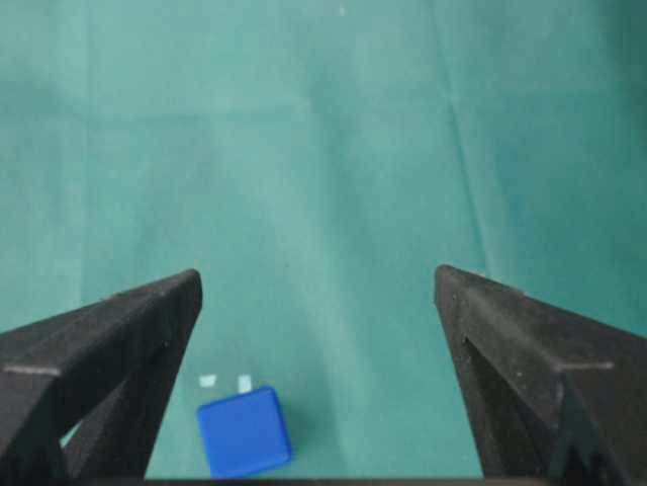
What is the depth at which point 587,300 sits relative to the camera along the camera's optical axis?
0.392m

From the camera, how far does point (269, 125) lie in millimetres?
412

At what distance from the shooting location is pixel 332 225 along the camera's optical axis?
39.7cm

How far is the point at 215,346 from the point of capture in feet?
1.220

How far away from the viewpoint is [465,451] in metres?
0.366

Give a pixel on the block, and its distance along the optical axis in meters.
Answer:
(244, 432), 0.310 meters

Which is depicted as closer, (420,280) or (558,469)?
(558,469)

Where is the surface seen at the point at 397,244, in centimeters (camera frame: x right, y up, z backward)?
(4.7, 0.5, -39.6)

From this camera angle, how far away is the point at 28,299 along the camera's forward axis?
14.50 inches

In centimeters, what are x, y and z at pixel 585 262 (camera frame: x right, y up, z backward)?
(16.1, -0.6, -39.8)

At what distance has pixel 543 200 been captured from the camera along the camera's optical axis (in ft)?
1.335

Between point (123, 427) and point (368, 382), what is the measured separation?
0.264 meters

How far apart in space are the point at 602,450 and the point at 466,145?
35.1cm

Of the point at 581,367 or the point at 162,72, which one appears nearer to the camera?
the point at 581,367

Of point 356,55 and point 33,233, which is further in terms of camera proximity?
point 356,55

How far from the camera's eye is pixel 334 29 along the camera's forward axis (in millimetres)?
431

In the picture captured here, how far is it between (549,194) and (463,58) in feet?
0.345

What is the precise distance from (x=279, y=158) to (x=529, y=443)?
1.014 feet
